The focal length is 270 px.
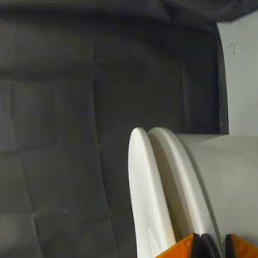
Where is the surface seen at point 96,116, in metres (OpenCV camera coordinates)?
(-0.123, -0.052, 0.979)

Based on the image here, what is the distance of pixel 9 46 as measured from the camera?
2.886ft

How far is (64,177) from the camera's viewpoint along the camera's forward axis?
0.99 m

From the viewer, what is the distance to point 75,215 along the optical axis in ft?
3.32

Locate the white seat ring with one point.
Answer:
[178,182]

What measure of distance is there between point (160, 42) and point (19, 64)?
54.4 cm

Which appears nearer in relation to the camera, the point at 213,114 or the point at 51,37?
the point at 51,37

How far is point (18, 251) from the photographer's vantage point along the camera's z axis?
0.99 meters

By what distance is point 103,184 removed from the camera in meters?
1.01

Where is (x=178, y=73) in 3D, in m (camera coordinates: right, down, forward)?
(0.184, -0.249, 1.008)

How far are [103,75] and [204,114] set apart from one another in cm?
43.7

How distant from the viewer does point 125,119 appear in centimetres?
99.7

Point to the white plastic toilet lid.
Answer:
(143, 190)

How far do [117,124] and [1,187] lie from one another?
55.2 cm

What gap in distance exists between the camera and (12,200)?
37.83 inches

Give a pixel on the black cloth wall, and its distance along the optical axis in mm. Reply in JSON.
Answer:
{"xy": [57, 149], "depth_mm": 968}

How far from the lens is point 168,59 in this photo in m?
1.00

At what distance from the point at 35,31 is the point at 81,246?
38.28 inches
